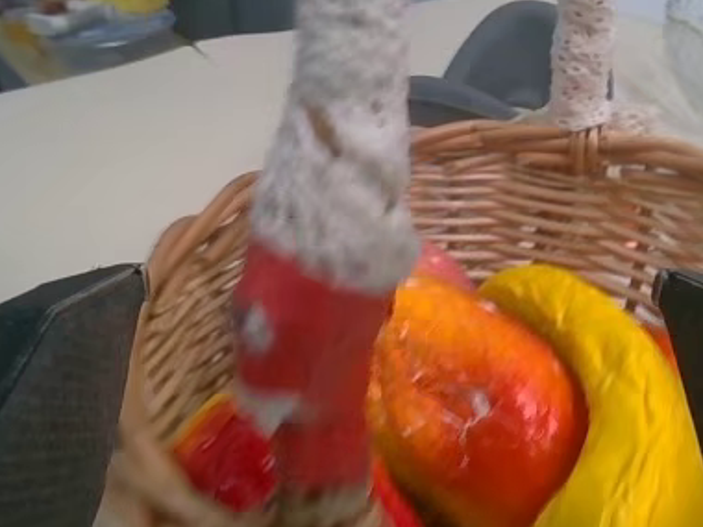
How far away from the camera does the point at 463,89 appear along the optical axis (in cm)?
34.0

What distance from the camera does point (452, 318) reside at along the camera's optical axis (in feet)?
0.654

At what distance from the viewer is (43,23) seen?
3.453 ft

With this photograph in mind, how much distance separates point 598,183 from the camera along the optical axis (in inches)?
10.30

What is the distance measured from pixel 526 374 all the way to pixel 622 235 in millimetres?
105

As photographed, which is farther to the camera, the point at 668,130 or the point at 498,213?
the point at 668,130

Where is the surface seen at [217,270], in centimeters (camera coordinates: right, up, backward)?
(-3.9, -0.2, -21.1)

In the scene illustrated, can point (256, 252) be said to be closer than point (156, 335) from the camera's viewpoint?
Yes

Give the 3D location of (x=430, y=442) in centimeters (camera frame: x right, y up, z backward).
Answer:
(1.9, -4.4, -17.9)

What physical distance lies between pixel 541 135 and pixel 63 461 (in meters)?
0.217

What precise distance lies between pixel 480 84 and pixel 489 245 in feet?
0.760

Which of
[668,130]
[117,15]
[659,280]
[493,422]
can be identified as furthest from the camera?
[117,15]

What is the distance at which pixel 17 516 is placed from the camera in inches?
2.49

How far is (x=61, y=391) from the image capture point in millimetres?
73

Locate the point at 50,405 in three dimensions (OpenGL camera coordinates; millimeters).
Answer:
(-29, -14, -70)

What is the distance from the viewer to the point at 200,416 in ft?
0.565

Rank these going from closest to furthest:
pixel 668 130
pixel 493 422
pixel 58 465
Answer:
pixel 58 465 < pixel 493 422 < pixel 668 130

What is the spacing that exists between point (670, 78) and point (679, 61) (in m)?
0.058

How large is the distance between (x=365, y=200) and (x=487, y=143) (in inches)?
7.45

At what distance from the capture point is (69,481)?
7.4cm

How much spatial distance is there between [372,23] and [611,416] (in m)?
0.122

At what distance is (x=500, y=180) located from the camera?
0.868 ft

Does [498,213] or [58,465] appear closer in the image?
[58,465]
